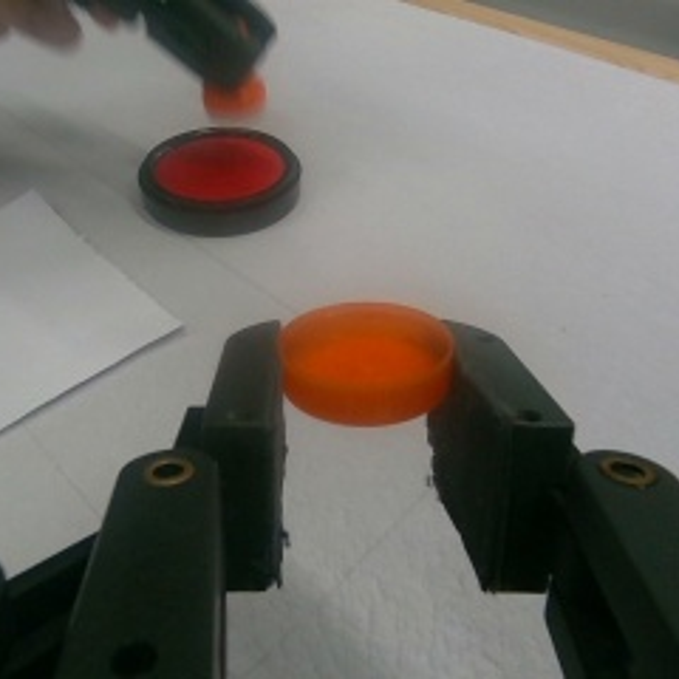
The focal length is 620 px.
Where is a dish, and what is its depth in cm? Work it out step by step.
Position in the image: (219, 179)
Edges: (140, 181), (298, 181)
Size in the image = 298 - 140 = 158 px
Actual size ≈ 6.6 cm
Distance from the camera = focal length × actual size / size in the image = 620 × 6.6 / 158 = 25.9 cm
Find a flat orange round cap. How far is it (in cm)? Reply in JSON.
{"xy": [366, 363], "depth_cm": 10.4}
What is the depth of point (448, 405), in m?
0.094
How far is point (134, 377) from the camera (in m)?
0.193
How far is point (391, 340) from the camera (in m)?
0.109
